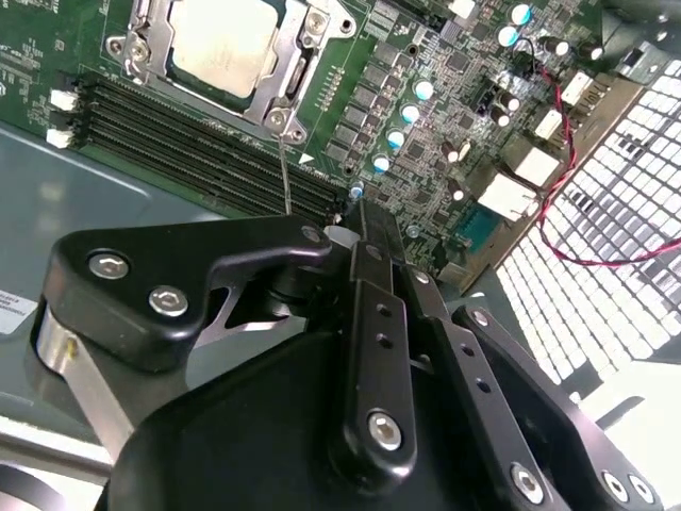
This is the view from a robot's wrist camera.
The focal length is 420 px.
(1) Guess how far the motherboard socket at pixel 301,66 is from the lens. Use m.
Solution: 0.195
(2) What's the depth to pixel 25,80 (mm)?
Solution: 209
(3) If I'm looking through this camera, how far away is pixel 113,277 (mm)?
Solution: 72
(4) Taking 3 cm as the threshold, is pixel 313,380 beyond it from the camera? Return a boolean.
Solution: True
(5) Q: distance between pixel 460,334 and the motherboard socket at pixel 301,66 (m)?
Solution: 0.151
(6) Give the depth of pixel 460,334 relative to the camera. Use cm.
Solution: 9.7
